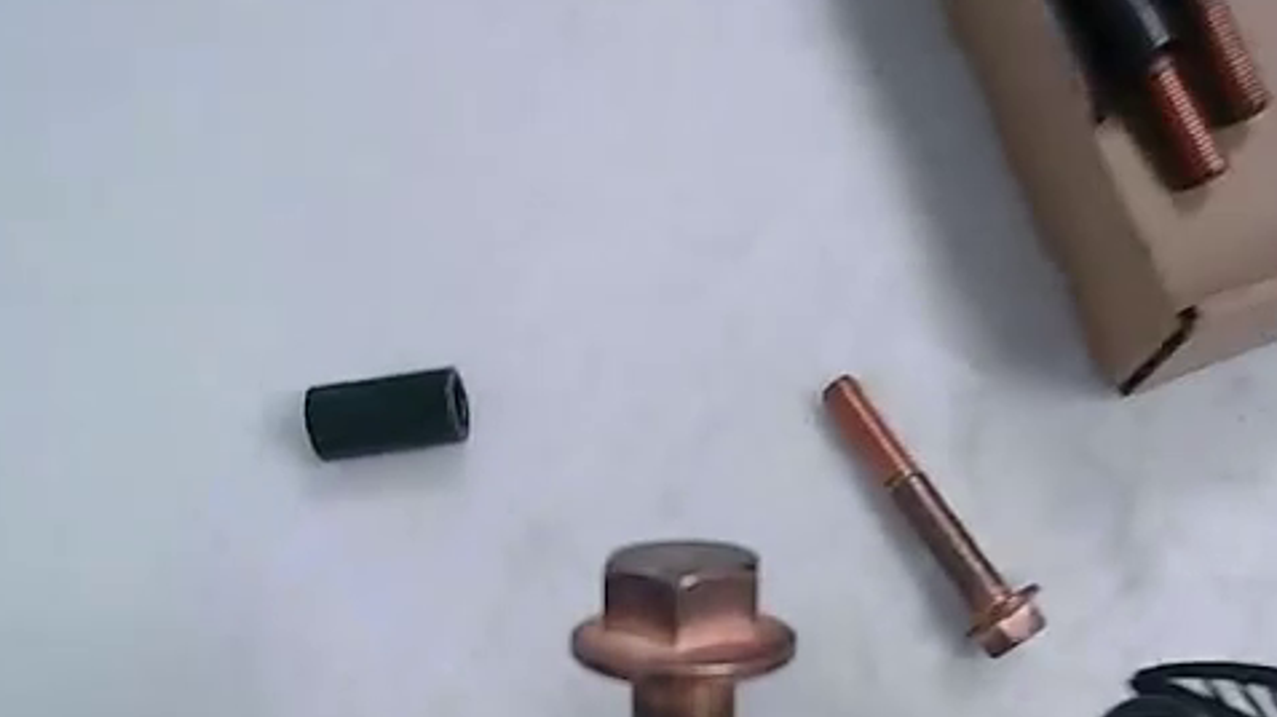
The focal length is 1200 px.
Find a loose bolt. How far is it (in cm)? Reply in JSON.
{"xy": [930, 515], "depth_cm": 26.7}
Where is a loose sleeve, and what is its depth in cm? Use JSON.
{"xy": [389, 413], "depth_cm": 26.7}
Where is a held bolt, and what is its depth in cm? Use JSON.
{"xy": [681, 638], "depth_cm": 10.9}
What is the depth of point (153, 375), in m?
0.285
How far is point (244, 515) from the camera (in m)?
0.282
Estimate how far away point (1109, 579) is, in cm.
27.3
